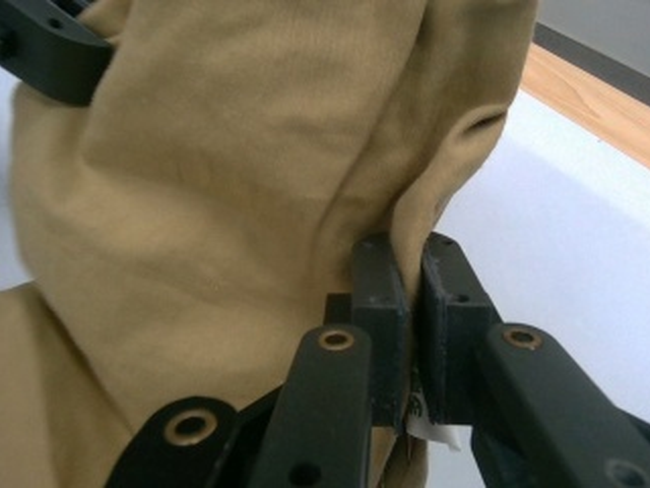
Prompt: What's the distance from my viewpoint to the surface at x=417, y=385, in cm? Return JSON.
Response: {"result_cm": 9.0}

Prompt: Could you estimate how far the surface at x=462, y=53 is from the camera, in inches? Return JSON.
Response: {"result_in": 3.6}

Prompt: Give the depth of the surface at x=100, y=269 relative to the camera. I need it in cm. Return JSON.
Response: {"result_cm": 11.7}

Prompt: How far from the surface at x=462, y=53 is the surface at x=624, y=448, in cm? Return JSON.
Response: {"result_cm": 7.8}

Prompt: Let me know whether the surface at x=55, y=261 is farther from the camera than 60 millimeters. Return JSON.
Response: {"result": true}

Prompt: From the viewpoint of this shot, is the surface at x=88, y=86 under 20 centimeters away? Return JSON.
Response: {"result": true}

